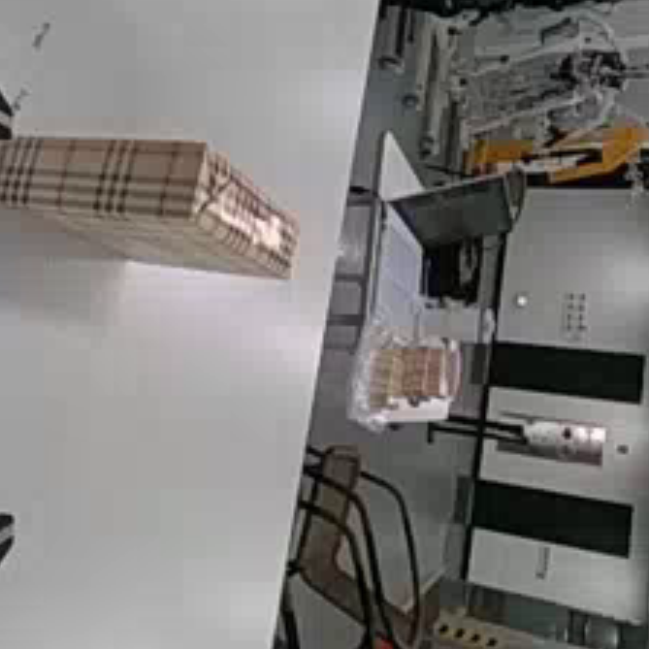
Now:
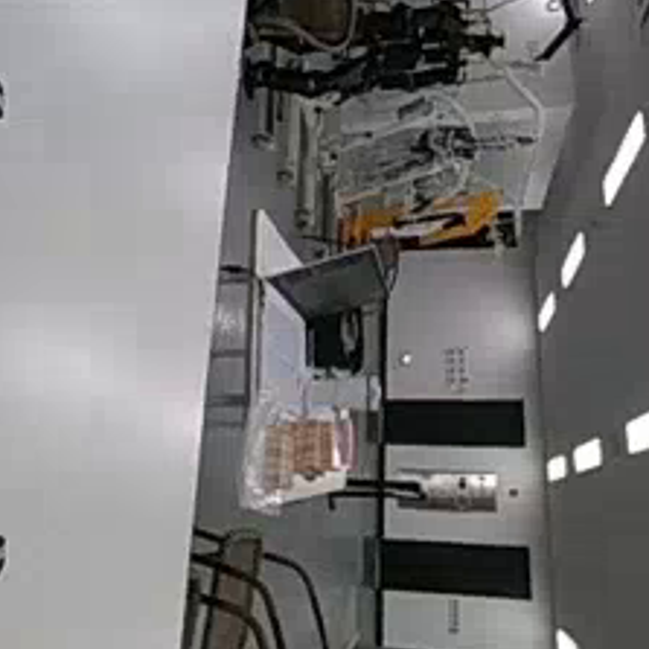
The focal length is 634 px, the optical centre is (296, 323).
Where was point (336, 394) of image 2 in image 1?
[447, 324]
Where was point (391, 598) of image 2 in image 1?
[480, 535]
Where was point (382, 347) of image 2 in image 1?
[497, 287]
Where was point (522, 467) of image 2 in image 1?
[635, 424]
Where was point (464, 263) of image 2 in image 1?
[595, 204]
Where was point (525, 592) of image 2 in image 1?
[622, 549]
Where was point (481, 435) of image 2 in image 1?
[594, 386]
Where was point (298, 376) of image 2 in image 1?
[411, 303]
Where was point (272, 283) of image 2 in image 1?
[393, 207]
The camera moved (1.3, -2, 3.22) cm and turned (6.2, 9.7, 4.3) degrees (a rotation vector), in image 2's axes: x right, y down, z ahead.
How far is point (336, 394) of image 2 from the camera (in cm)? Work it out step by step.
Match in image 1: (447, 324)
Lens distortion: small
Corrected for the turn = (447, 324) rotated by (-6.2, -9.7, -4.3) degrees = (340, 385)
Shift in y = 385 - 394 = -9 px, too small to triangulate
Estimated depth ≈ 164.6 cm
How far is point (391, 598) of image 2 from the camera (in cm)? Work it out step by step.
Match in image 1: (480, 535)
Lens distortion: small
Corrected for the turn = (480, 535) rotated by (-6.2, -9.7, -4.3) degrees = (391, 594)
Shift in y = 594 - 598 = -4 px, too small to triangulate
Estimated depth ≈ 638.8 cm
